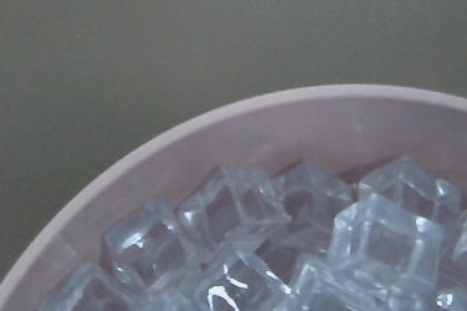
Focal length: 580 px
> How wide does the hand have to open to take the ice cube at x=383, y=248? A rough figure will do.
0.03 m
